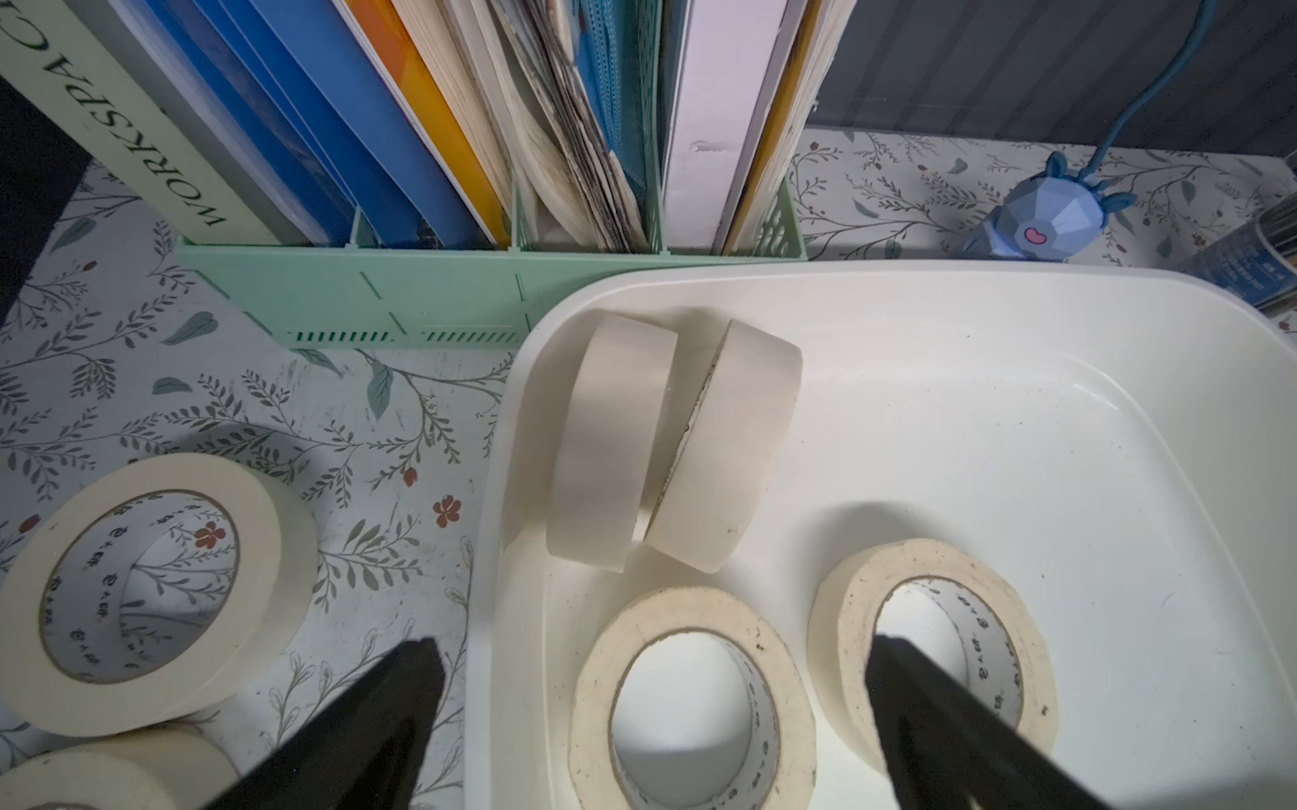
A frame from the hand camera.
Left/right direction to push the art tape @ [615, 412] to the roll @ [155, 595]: left.
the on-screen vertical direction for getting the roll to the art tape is up
